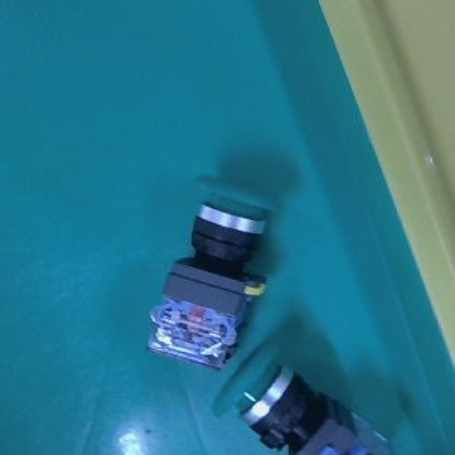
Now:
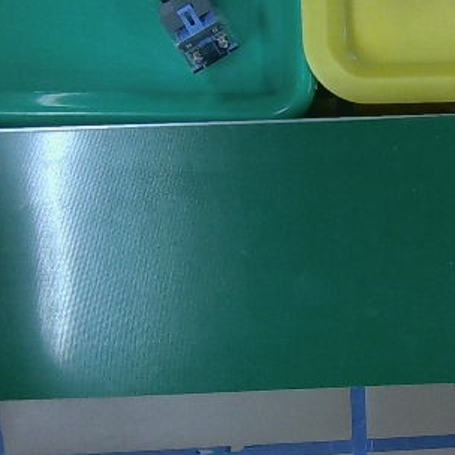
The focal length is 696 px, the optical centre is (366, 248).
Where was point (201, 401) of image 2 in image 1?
out of view
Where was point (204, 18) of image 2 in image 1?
[350, 454]
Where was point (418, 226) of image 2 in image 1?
out of view
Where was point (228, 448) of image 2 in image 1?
out of view
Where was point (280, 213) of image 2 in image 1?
out of view
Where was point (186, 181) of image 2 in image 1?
out of view
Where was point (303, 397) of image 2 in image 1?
out of view
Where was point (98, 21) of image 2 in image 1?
out of view
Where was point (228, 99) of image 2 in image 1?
out of view
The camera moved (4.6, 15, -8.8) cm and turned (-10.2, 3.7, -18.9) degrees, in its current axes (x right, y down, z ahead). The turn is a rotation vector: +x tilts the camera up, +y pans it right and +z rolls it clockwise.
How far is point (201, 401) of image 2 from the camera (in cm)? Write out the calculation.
Same point in image 1: out of view, so can't triangulate
Depth by eye ≈ 47.1 cm
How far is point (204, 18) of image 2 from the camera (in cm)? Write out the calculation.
Same point in image 1: (350, 454)
Lens distortion: small
Corrected for the turn = (350, 454) rotated by (10.2, -3.7, 18.9) degrees = (263, 305)
Parallax in y = 305 - 18 = 287 px
Pixels from centre = 305 - 248 = 57 px
Depth = (focal length · move down - pixels from centre · move ahead) / parallax = (696 · 15 - 57 · (-8.8)) / 287 = (10440 - (-501.6)) / 287 = 10941.6 / 287 = 38.1 cm
